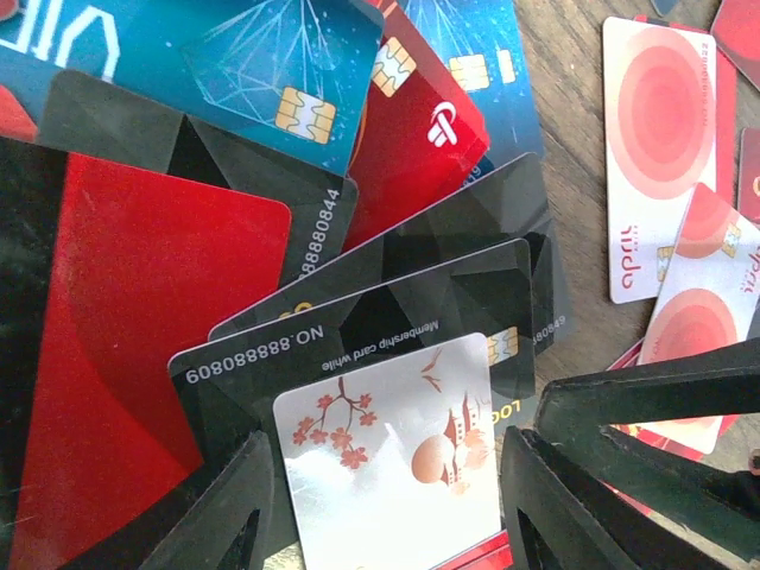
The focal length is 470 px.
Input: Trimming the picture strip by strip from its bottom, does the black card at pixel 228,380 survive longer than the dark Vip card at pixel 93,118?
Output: no
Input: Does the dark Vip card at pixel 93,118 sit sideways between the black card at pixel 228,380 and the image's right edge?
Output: no
